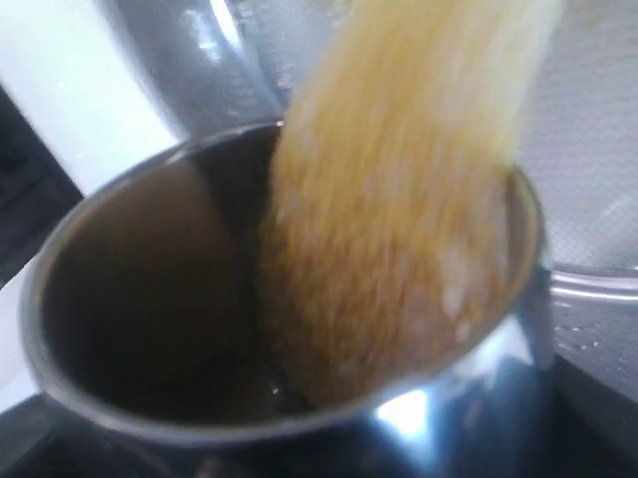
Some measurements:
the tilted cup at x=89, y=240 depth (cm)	10
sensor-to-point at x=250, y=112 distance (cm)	19
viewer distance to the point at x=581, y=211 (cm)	16
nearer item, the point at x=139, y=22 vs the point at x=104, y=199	point at x=104, y=199
